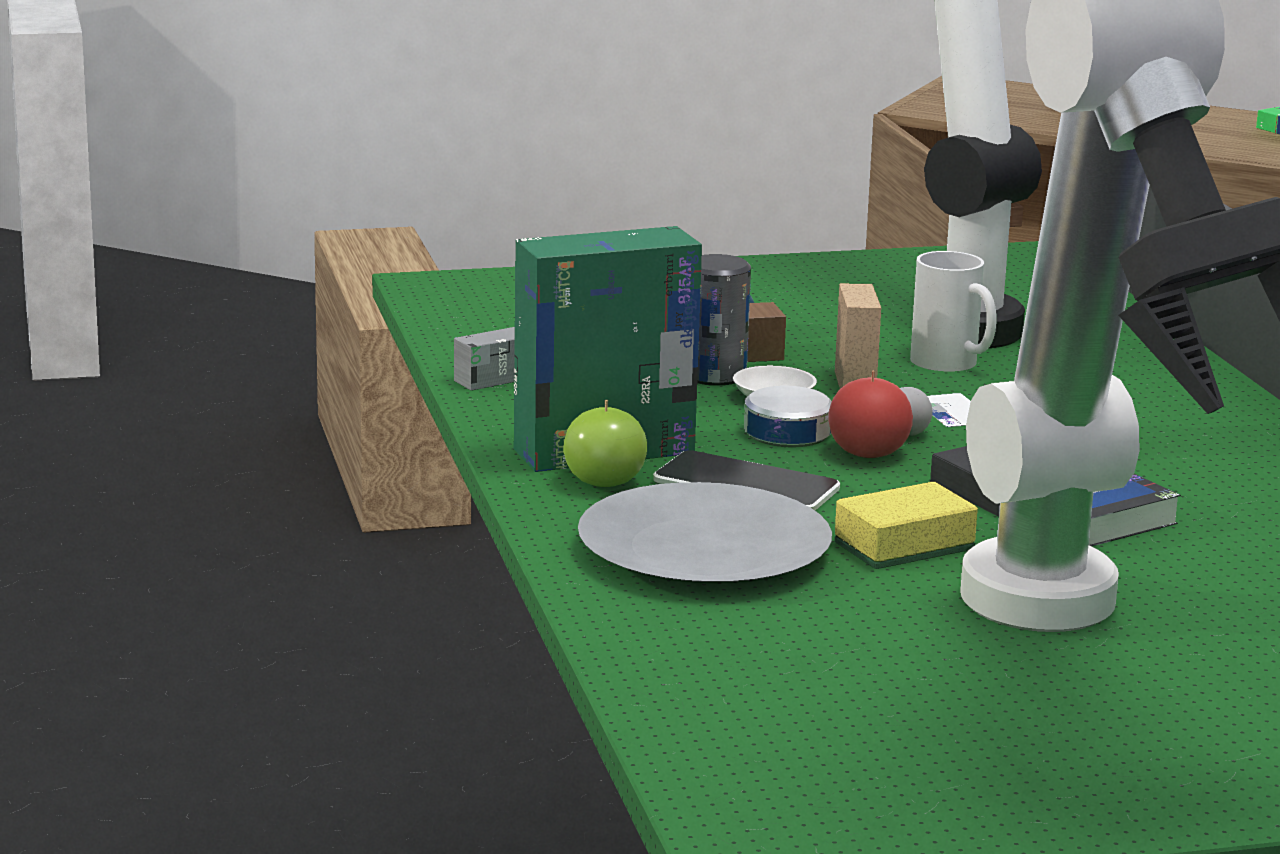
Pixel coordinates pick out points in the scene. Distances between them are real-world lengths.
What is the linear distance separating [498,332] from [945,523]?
1.962 feet

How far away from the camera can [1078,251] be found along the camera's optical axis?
6.408 feet

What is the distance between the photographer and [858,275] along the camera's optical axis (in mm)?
2974

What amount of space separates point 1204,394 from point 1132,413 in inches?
11.47

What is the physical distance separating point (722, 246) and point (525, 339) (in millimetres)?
3090

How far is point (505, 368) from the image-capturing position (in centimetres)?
258.6

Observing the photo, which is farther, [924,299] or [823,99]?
[823,99]

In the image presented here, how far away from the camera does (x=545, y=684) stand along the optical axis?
13.084 ft

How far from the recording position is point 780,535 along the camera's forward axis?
87.59 inches

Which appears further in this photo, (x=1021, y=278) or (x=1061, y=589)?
(x=1021, y=278)

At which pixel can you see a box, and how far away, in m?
[857,333], 2.556 m

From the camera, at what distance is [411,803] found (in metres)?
3.62

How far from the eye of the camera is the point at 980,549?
84.05 inches

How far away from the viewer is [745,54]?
17.239 ft

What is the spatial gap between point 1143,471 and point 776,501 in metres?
0.38

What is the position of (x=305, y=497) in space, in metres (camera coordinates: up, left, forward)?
(-0.129, 0.611, 4.680)

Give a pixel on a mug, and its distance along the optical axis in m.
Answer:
(950, 311), 2.641 m

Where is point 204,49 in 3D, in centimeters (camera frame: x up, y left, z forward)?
(85.9, 99.1, 583.1)

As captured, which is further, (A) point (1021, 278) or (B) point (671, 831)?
(A) point (1021, 278)
